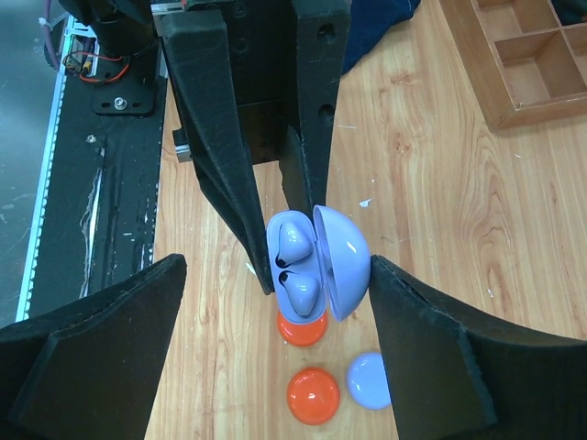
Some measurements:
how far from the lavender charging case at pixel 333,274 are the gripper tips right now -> 1.0 in
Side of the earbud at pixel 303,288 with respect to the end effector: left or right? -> right
